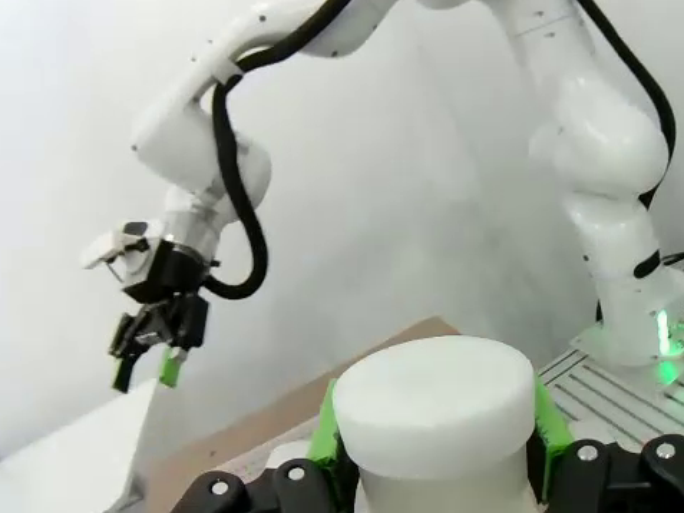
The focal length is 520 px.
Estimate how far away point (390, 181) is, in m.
1.431
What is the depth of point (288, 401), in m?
0.822
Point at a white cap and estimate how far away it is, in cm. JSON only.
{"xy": [438, 407], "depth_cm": 11.1}
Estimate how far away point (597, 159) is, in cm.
62.4
